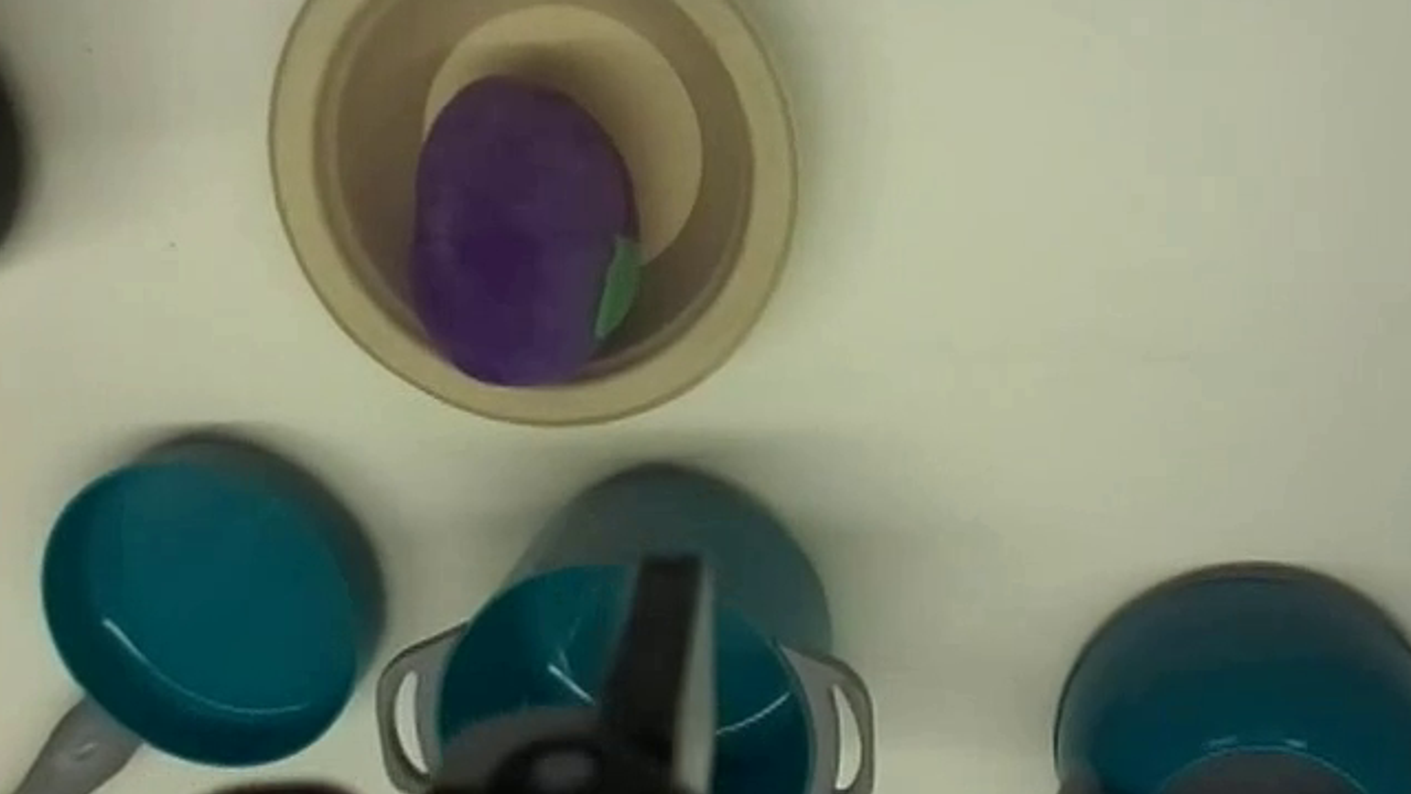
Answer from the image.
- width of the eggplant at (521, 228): 6.2 centimeters.
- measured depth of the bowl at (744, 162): 47.2 centimeters.
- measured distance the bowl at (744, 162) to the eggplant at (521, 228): 6.9 centimeters.
